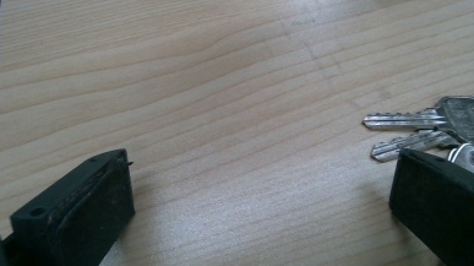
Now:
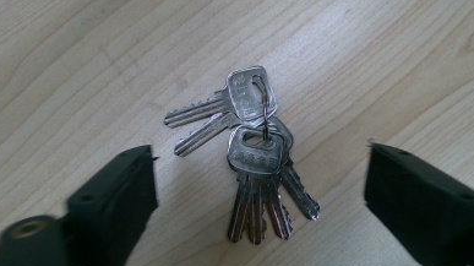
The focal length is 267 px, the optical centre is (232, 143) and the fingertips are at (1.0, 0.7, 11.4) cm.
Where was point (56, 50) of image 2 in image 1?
[263, 36]
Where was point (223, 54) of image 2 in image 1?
[431, 81]
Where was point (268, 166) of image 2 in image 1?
out of view
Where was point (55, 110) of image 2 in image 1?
[246, 80]
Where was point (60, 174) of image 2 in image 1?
[230, 138]
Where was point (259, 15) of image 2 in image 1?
[471, 59]
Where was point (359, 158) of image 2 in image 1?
out of view
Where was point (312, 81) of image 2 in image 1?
out of view
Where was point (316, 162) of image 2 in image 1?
out of view
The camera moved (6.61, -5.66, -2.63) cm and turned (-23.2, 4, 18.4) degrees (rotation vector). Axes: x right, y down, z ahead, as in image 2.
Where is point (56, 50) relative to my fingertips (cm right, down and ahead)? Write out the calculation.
Same point in image 1: (263, 36)
Lens distortion: small
With the camera's turn undone = (263, 36) rotated by (23.2, -4, -18.4) degrees = (184, -125)
Parallax in y = -125 - 50 = -175 px
Pixels from centre = -125 - 143 = -268 px
Depth = (focal length × move down - pixels from centre × move ahead) / parallax = (267 × (-5.66) - (-268) × (-2.63)) / (-175) = (-1511.22 - 704.84) / (-175) = -2216.06 / (-175) = 12.7 cm
Right of the camera = (x - centre x) × depth / focal length = (56 - 232) × 12.7 / 267 = -8.4 cm
Down from the camera = (y - centre y) × depth / focal length = (50 - 143) × 12.7 / 267 = -4.4 cm
Offset = (right, down, depth) - fingertips = (-8.4, -4.4, 12.7) - (1.0, 0.7, 11.4) = (-9.4, -5.1, 1.3) cm
Between the fingers? no
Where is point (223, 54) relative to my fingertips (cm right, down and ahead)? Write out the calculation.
Same point in image 1: (431, 81)
Lens distortion: small
With the camera's turn undone = (431, 81) rotated by (23.2, -4, -18.4) degrees = (396, -121)
Parallax in y = -121 - 54 = -175 px
Pixels from centre = -121 - 143 = -264 px
Depth = (focal length × move down - pixels from centre × move ahead) / parallax = (267 × (-5.66) - (-264) × (-2.63)) / (-175) = (-1511.22 - 694.32) / (-175) = -2205.54 / (-175) = 12.6 cm
Right of the camera = (x - centre x) × depth / focal length = (223 - 232) × 12.6 / 267 = -0.4 cm
Down from the camera = (y - centre y) × depth / focal length = (54 - 143) × 12.6 / 267 = -4.2 cm
Offset = (right, down, depth) - fingertips = (-0.4, -4.2, 12.6) - (1.0, 0.7, 11.4) = (-1.4, -4.9, 1.2) cm
Between the fingers? no
